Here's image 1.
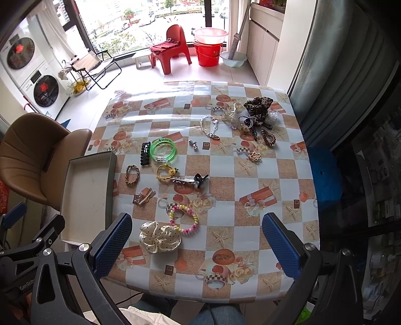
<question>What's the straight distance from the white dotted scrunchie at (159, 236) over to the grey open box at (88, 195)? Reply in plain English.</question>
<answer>Roughly 278 millimeters.</answer>
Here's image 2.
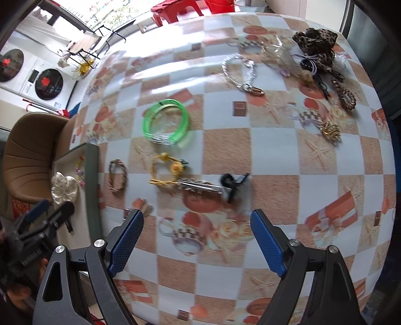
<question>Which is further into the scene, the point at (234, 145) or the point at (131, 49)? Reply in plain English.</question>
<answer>The more distant is the point at (131, 49).</answer>
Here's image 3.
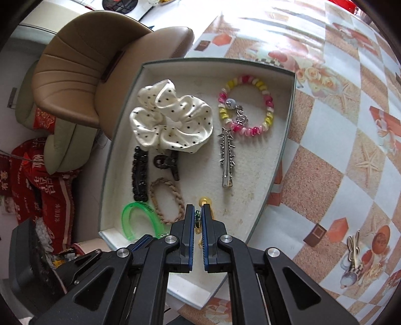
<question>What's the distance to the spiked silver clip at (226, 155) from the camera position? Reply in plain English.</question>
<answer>Maybe 151 millimeters.</answer>
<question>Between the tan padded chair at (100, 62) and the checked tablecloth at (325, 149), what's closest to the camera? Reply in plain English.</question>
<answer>The nearer one is the checked tablecloth.</answer>
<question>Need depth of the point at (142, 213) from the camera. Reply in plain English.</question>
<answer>About 204 millimeters from the camera.</answer>
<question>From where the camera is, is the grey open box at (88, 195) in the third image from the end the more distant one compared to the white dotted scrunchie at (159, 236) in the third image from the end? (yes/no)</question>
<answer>yes</answer>
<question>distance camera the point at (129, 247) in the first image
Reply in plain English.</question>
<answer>Maybe 329 millimeters.</answer>
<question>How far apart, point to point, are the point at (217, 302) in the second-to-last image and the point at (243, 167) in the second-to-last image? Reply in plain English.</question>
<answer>Around 203 millimeters, point to point.</answer>
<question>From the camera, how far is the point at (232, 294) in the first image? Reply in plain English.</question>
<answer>Maybe 264 millimeters.</answer>
